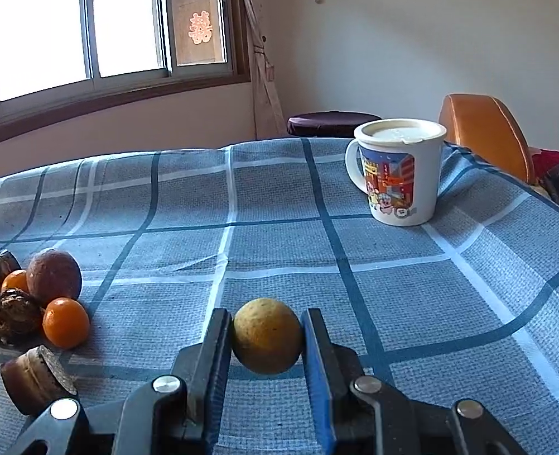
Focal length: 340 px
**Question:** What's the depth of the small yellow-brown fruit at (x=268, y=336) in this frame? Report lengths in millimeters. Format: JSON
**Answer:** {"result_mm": 104}

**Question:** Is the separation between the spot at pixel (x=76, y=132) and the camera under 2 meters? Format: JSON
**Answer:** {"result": true}

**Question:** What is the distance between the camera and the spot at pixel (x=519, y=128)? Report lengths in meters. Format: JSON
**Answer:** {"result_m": 1.001}

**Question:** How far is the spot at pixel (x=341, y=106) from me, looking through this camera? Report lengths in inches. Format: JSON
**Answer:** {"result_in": 95.8}

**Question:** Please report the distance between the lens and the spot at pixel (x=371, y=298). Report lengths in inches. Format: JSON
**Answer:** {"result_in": 9.7}

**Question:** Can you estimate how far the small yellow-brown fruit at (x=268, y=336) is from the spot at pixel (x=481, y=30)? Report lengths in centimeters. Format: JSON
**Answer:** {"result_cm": 249.8}

